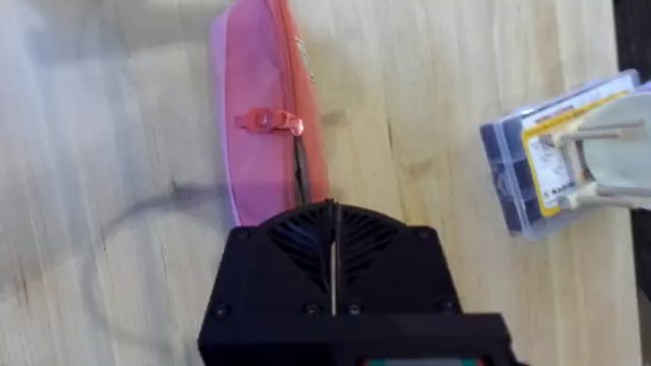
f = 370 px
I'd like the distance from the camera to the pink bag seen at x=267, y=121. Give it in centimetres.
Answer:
25.9 centimetres
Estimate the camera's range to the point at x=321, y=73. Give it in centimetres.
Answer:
36.0 centimetres
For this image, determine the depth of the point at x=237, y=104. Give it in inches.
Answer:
11.5 inches
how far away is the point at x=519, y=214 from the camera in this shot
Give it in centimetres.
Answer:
39.5 centimetres
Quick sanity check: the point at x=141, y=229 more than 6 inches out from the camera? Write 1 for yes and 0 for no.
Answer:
1
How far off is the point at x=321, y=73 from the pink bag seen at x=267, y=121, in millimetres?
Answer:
124 millimetres
